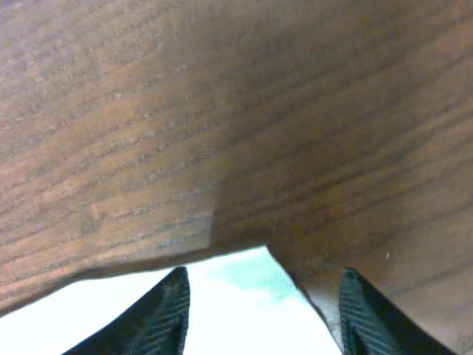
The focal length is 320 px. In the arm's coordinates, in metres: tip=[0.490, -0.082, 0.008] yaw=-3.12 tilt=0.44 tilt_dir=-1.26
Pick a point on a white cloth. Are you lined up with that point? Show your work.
White cloth: at (253, 317)
Where the gripper would land: (271, 275)
Offset right in the image ≈ -0.006 m
Offset up in the image ≈ -0.015 m
Image right, in the arm's axes = (cos(yaw), sin(yaw)) = (cos(-3.12), sin(-3.12)) = (-1.000, -0.022)
Image up, in the arm's axes = (-sin(yaw), cos(yaw)) = (0.022, -1.000)
Move = offset right × image right + offset up × image up = -0.006 × (-1.000, -0.022) + (-0.015) × (0.022, -1.000) = (0.006, 0.015) m
New position = tip + move = (0.490, -0.082) + (0.006, 0.015) = (0.496, -0.067) m
Length of the move = √(0.006² + 0.015²) = 0.016 m
Lined up (within 0.02 m)? 0.016 < 0.02, so yes
